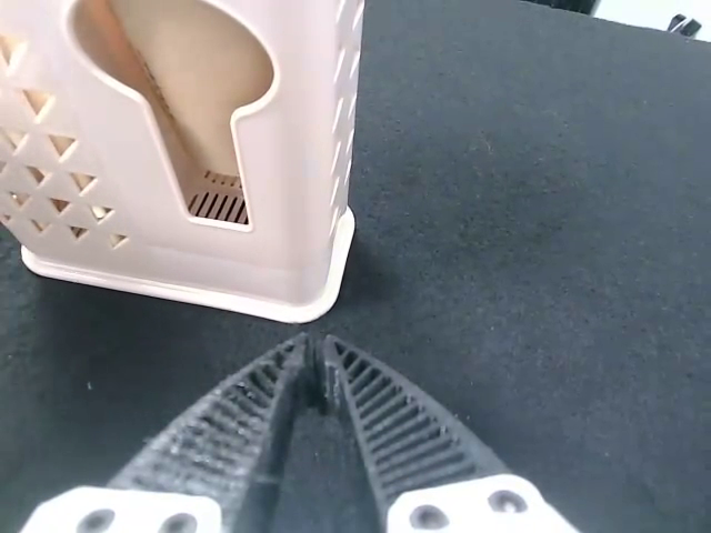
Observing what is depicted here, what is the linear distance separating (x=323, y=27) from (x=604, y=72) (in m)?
0.28

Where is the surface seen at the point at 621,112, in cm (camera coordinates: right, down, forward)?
(16.1, -8.7, 29.9)

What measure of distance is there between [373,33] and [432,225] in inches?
6.50

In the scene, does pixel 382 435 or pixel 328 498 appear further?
pixel 328 498

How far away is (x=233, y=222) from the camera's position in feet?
0.56

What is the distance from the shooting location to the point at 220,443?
0.304 ft

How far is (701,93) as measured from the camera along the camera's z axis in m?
0.31

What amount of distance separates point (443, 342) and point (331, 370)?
0.10 meters

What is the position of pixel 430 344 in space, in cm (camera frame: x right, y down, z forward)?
(3.3, 3.5, 20.6)

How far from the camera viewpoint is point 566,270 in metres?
0.23

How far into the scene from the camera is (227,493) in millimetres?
81

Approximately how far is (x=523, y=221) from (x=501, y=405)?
3.78 inches

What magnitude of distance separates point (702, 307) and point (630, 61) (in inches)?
7.32

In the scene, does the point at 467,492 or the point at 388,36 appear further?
the point at 388,36

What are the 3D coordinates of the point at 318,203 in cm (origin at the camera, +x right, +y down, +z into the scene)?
(-1.0, -1.8, 15.7)

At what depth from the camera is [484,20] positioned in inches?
13.80

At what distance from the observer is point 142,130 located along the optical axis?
0.14 meters

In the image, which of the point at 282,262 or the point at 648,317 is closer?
the point at 282,262

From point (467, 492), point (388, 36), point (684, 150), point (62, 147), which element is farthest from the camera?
point (388, 36)

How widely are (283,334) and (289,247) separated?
49 millimetres

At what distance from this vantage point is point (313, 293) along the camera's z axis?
0.676ft

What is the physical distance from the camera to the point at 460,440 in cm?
9.5

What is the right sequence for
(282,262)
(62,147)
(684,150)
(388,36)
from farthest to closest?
(388,36), (684,150), (282,262), (62,147)
